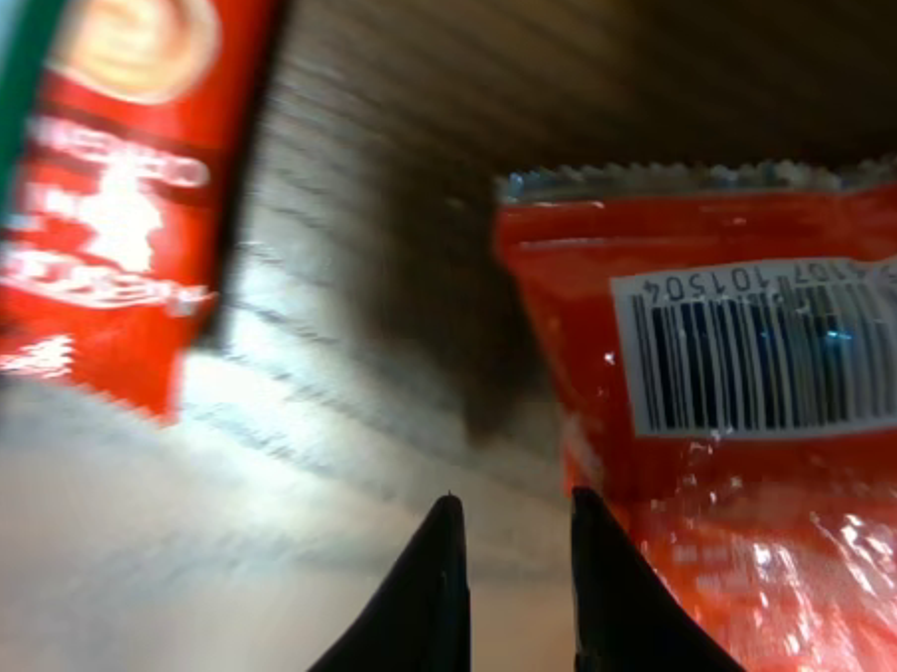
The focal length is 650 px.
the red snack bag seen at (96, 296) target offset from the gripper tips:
left: 0.05 meters, up: 0.04 meters, forward: 0.00 meters
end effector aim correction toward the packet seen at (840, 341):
right: 0.05 meters, up: 0.03 meters
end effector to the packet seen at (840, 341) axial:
0.01 meters
